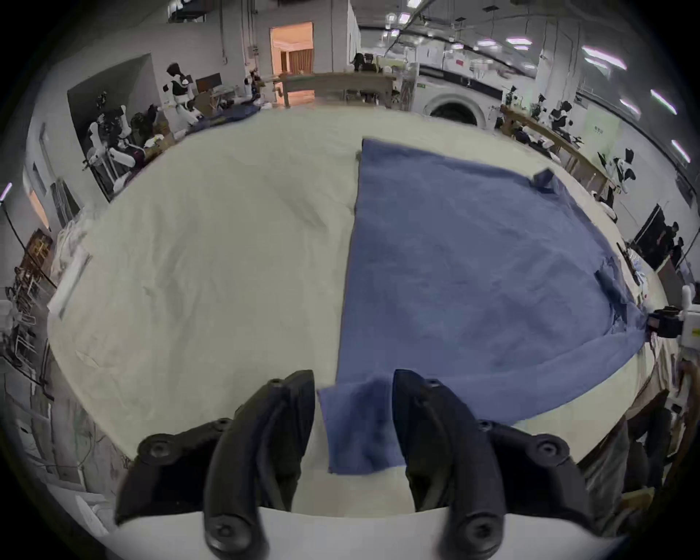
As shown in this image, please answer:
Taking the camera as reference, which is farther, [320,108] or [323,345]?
[320,108]

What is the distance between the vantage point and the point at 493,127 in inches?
35.80

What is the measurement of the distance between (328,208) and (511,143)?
97.1 cm

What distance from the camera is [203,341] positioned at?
14.8 cm

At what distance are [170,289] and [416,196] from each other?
32.2 cm

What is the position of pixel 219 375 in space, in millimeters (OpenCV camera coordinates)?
(-106, 77, 135)

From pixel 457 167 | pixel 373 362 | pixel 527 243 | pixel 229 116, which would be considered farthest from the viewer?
pixel 229 116

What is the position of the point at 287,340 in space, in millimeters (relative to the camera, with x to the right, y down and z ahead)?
(-50, 47, 154)

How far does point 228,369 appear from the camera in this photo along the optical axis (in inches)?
5.45

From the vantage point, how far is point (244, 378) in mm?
136

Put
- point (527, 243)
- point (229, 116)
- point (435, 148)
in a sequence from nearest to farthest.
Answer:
point (527, 243), point (435, 148), point (229, 116)

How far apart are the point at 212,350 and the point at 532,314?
0.307 m

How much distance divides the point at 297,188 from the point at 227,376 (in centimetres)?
23.6

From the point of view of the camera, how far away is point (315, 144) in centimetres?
35.9

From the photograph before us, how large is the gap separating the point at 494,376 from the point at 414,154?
359mm

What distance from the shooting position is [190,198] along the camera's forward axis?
10.09 inches

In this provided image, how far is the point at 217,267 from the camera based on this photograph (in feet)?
0.610

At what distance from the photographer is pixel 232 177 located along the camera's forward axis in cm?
28.4

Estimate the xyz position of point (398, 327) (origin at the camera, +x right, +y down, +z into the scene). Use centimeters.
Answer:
(4.0, 3.8, 16.4)

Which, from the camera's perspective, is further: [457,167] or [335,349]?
[457,167]

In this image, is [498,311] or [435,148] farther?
[435,148]

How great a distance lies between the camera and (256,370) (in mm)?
139
